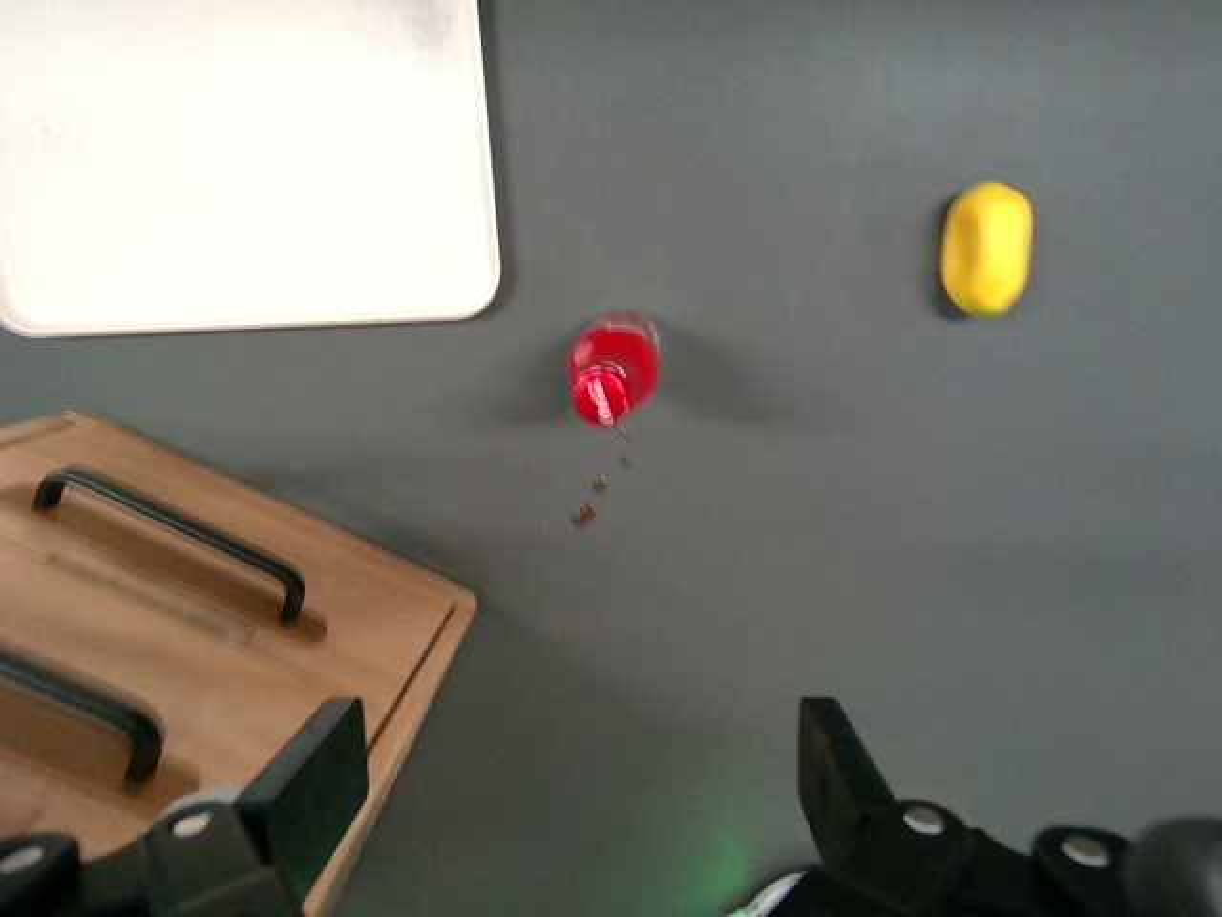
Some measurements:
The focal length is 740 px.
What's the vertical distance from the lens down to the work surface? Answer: 52.2 cm.
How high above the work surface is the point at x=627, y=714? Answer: 0.0 cm.
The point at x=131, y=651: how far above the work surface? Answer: 20.1 cm.
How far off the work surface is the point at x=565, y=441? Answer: 0.0 cm.
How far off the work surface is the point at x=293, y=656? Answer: 15.6 cm.
